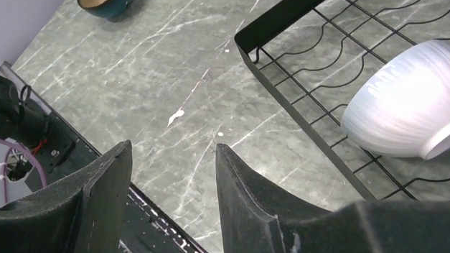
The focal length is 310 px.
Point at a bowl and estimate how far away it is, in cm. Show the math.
Pixel: (412, 114)
Endpoints: (383, 66), (445, 149)
Apparent span = √((445 − 383)² + (149 − 66)²) = 104 px
Real span ≈ 9.1 cm
Depth = focal length × real span ÷ apparent span = 310 × 9.1 ÷ 104 = 27.1 cm
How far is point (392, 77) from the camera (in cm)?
25.8
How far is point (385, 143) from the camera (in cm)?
27.4
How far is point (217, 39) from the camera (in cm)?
52.0
